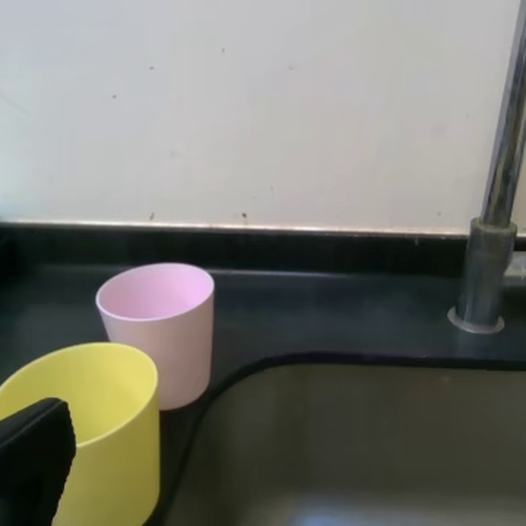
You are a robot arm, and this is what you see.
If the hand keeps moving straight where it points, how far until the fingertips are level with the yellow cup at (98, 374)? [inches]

4.9 in

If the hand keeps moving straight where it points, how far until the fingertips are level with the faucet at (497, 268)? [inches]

10.7 in

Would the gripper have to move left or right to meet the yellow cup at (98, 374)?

Left

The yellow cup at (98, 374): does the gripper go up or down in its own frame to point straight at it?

Down

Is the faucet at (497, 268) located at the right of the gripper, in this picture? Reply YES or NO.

YES

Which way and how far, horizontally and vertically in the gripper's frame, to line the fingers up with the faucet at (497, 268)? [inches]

Right by 5.8 in; down by 4.3 in

